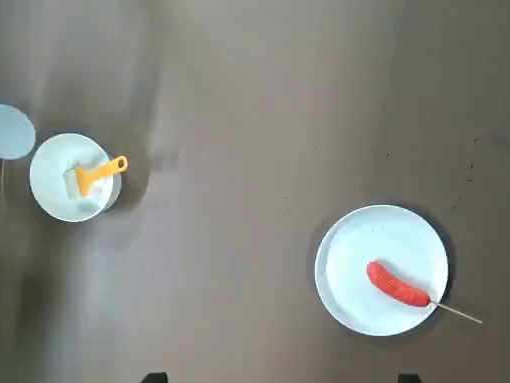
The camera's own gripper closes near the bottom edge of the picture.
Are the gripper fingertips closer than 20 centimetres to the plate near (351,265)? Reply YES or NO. NO
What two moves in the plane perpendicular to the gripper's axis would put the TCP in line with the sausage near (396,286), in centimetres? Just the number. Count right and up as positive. [12.8, -4.9]
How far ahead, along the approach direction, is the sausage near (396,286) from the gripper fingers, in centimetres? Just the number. 36.9
